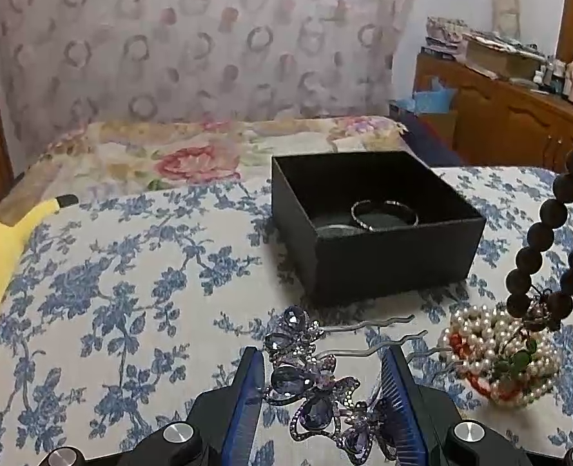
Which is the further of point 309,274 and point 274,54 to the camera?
point 274,54

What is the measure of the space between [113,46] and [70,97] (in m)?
0.353

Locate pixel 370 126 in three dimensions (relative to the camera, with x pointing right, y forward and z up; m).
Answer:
(0.314, 1.459, 0.410)

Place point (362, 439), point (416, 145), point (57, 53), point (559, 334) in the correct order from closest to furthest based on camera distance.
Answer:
point (362, 439), point (559, 334), point (416, 145), point (57, 53)

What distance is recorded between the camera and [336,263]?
0.239m

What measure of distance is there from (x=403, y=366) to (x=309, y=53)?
2.181 meters

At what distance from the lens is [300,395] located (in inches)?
4.50

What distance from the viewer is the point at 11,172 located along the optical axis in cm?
109.1

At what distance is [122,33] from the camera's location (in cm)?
172.4

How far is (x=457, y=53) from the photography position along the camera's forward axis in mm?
1873

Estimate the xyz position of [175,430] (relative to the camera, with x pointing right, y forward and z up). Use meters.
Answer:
(-0.024, 0.075, -0.041)

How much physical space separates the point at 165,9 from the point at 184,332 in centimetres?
198.9

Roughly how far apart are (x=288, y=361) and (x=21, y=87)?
2284 mm

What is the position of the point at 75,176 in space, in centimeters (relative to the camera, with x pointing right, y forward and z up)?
(-60.5, 101.6, 16.6)

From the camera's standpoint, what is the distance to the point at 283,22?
191.1 cm

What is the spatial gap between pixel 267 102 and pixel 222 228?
76.13 inches

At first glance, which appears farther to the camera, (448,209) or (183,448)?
(448,209)

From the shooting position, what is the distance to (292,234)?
284mm

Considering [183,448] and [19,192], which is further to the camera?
[19,192]

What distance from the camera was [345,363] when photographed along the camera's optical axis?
0.220 m

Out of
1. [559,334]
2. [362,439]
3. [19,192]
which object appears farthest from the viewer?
[19,192]

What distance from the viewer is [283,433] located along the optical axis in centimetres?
18.1

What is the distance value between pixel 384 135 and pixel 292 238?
119.3 centimetres
